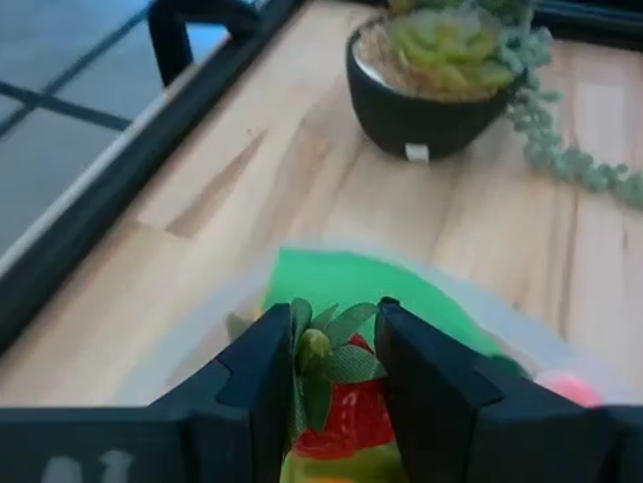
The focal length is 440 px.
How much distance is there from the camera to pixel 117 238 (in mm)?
243

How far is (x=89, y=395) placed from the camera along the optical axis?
189mm

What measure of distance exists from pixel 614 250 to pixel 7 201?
1.638 m

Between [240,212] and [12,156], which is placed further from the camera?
[12,156]

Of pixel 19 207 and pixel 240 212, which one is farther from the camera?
pixel 19 207

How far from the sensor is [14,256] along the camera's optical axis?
0.713ft

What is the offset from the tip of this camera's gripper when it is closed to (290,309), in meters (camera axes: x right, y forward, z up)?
(-0.010, -0.009, 0.004)

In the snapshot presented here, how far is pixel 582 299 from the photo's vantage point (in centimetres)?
22.7

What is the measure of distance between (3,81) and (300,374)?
2246 millimetres

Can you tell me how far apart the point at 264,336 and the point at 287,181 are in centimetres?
19.7

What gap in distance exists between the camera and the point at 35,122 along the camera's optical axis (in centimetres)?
158.4

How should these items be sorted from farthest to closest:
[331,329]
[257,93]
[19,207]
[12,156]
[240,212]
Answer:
[12,156] > [19,207] > [257,93] > [240,212] > [331,329]

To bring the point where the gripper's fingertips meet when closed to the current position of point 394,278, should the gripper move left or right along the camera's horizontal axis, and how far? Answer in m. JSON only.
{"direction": "right", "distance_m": 0.024}

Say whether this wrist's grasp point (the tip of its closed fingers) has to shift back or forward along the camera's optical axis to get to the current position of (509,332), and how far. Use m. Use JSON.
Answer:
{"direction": "forward", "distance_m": 0.104}

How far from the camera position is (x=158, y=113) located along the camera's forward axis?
0.291 metres

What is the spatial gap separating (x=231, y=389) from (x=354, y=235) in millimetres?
189

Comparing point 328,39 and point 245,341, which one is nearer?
point 245,341

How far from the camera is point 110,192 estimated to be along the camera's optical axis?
0.247 m

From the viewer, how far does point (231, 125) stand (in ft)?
0.997

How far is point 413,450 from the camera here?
8.0 cm

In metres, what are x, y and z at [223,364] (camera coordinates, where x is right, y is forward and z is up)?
(-0.017, 0.071, -0.020)

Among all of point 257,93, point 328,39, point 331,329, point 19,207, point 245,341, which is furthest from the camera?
point 19,207

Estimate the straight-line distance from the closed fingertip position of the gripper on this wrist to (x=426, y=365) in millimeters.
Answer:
39

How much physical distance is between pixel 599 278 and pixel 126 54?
210.0cm

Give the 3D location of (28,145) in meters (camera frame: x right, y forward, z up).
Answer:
(-1.076, 1.513, 0.352)

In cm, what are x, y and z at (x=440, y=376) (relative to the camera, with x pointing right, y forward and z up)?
(1.8, 6.9, -2.1)

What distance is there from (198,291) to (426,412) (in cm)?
17.0
